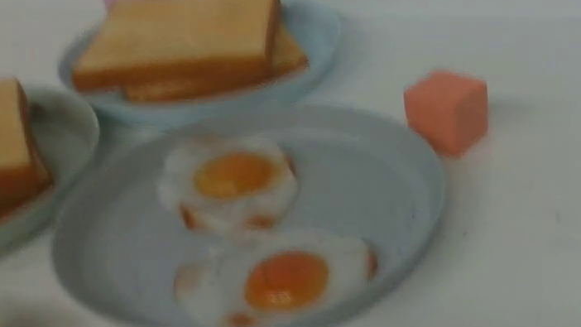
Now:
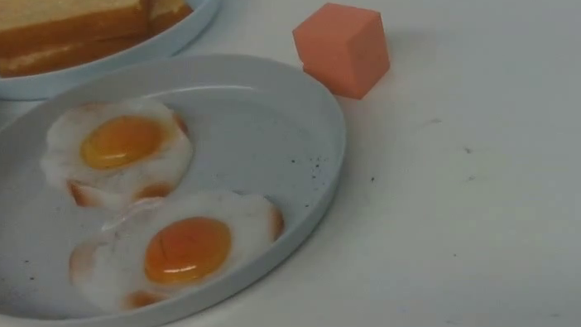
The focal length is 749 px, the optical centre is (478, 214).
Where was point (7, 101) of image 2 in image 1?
[134, 127]
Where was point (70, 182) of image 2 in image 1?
[183, 206]
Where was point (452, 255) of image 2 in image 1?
[539, 314]
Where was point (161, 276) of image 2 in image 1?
[261, 301]
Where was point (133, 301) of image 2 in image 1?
[233, 322]
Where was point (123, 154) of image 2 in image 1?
[234, 186]
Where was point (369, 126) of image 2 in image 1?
[465, 183]
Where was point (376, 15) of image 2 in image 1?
[483, 84]
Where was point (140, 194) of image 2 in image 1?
[246, 224]
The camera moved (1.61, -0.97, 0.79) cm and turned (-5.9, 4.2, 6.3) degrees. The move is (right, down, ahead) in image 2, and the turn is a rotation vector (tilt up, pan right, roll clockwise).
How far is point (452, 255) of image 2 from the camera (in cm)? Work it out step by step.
Same point in image 1: (539, 314)
Lens distortion: small
Without the rotation = (539, 314) rotated by (5.9, -4.2, -6.3) degrees = (490, 232)
Disparity in x = 490 - 452 = 38 px
Pixels from centre = 490 - 478 = 12 px
Depth = (focal length * move right - pixels from centre * move ahead) / disparity = (749 * 1.61 - 12 * 0.79) / 38 = (1205.89 - 9.48) / 38 = 1196.41 / 38 = 31.5 cm
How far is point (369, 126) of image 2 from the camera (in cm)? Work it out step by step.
Same point in image 1: (465, 183)
Lens distortion: small
Without the rotation = (465, 183) rotated by (5.9, -4.2, -6.3) degrees = (402, 110)
Disparity in x = 402 - 369 = 33 px
Pixels from centre = 402 - 478 = -76 px
Depth = (focal length * move right - pixels from centre * move ahead) / disparity = (749 * 1.61 - (-76) * 0.79) / 33 = (1205.89 - (-60.04)) / 33 = 1265.93 / 33 = 38.4 cm
